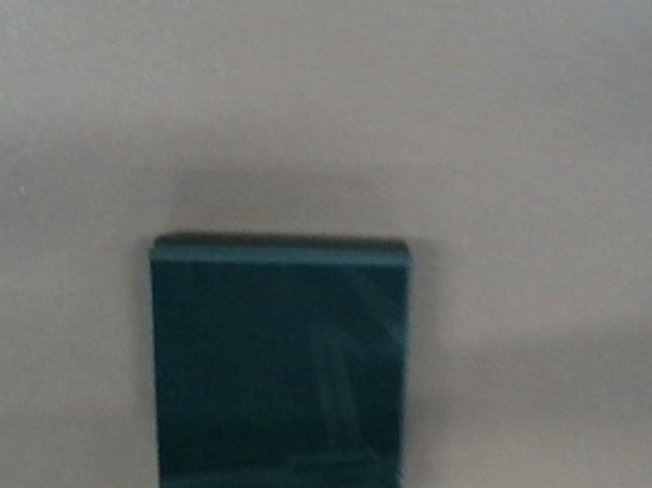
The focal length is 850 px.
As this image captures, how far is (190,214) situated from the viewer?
0.238 metres

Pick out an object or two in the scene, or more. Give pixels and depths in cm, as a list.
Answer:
- phone (280, 375): 23.0 cm

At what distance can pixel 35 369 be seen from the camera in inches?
9.85

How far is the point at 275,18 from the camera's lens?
22.5 cm

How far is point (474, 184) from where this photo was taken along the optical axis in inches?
9.14

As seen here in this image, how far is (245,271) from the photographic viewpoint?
223mm

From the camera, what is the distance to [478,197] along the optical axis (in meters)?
0.233

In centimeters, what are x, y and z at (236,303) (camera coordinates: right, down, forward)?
(-2.4, 1.6, 22.5)

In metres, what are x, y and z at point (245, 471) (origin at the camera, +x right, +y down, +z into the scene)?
(-0.023, 0.064, 0.237)

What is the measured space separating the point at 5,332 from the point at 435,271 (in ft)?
0.417

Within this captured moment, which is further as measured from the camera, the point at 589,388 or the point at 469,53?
the point at 589,388

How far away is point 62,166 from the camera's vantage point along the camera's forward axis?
0.777 ft

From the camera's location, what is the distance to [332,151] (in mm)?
232

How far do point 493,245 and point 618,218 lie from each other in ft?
0.113

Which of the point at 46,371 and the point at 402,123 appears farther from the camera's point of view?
the point at 46,371

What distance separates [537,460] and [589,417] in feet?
0.067

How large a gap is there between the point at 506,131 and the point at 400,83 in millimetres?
32
